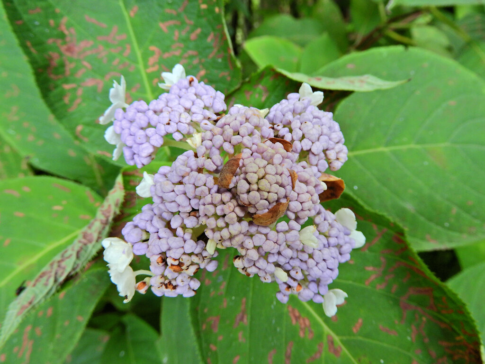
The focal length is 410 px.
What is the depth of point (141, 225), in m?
0.162
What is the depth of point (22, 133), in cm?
27.2
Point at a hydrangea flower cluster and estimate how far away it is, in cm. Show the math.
Pixel: (231, 193)
Opposite edges: (105, 136), (363, 243)
Apparent size = √((363 - 105)² + (243 - 136)²) = 279 px
Physical size ≈ 11.1 cm
Distance = focal length · physical size / apparent size = 410 · 11.1 / 279 = 16.3 cm
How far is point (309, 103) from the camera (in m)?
0.177
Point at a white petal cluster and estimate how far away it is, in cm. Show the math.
Pixel: (120, 266)
Opposite edges: (112, 237), (129, 301)
Apparent size = √((129 - 112)² + (301 - 237)²) = 66 px
Physical size ≈ 2.6 cm
Distance = focal length · physical size / apparent size = 410 · 2.6 / 66 = 16.2 cm
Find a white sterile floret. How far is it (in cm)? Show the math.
Pixel: (115, 101)
Opposite edges: (103, 124), (124, 77)
Apparent size = √((124 - 103)² + (124 - 77)²) = 51 px
Physical size ≈ 2.3 cm
Distance = focal length · physical size / apparent size = 410 · 2.3 / 51 = 18.5 cm
